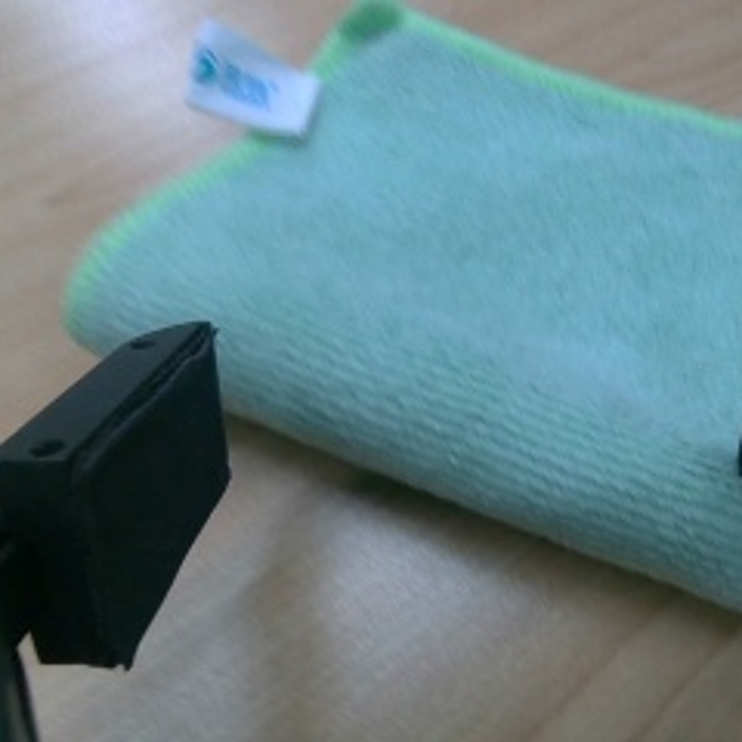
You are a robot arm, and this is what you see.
Tip to tip, the small white label measures about 2.9 cm.
Of the small white label and the cloth, the more remote from the camera is the small white label.
